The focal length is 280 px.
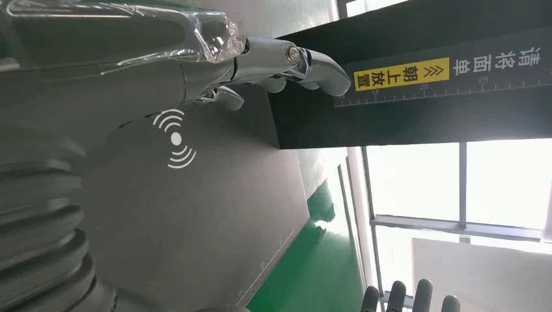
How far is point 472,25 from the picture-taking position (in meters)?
0.24

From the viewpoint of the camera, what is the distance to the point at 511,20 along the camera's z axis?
225 mm
